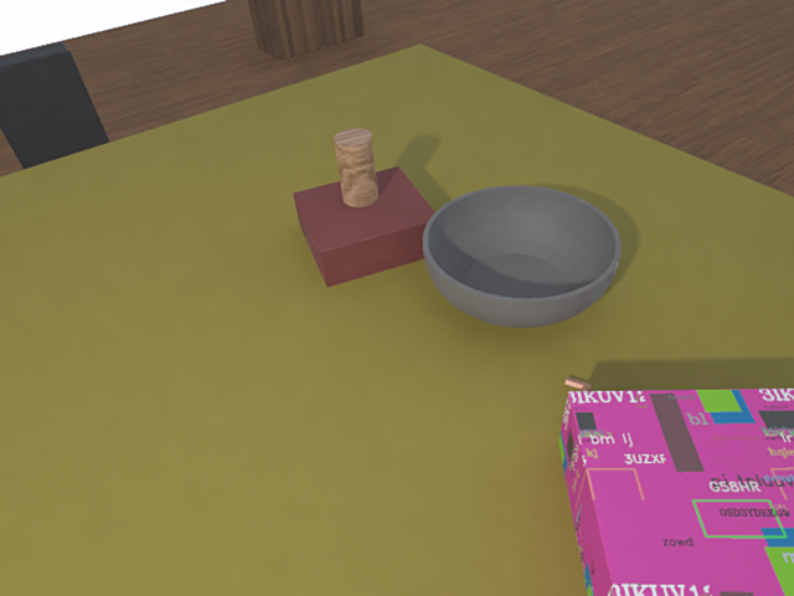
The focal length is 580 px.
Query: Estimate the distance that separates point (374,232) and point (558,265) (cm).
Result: 13.9 cm.
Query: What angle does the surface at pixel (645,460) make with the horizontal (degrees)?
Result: 0 deg.
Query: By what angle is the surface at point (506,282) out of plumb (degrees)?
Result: 90 deg.
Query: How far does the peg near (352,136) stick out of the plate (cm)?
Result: 5.3 cm.
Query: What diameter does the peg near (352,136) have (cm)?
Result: 2.9 cm.
